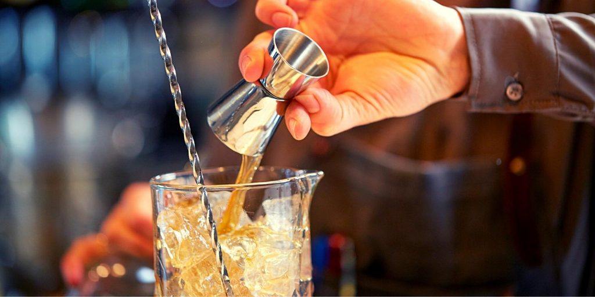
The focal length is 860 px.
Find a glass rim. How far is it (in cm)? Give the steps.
Position in the image: (230, 186)
Edges: (149, 182), (323, 174)
Size in the image = √((323 − 149)² + (182 − 174)²) = 174 px
Real size ≈ 9.6 cm
Distance from the camera = focal length × real size ÷ size in the image = 860 × 9.6 ÷ 174 = 47.4 cm
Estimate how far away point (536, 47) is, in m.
0.580
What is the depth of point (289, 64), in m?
0.451
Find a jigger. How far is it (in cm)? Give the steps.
Position in the image: (268, 93)
Edges: (225, 143), (313, 41)
Size in the image = √((313 − 225)² + (143 − 41)²) = 135 px
Real size ≈ 7.4 cm
Distance from the camera = focal length × real size ÷ size in the image = 860 × 7.4 ÷ 135 = 47.1 cm
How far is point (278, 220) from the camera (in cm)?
45.6
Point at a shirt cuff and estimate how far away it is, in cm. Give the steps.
Position in the image: (511, 62)
Edges: (486, 8), (532, 110)
Size in the image = √((532 − 486)² + (110 − 8)²) = 112 px
Real size ≈ 7.6 cm
Distance from the camera = focal length × real size ÷ size in the image = 860 × 7.6 ÷ 112 = 58.4 cm
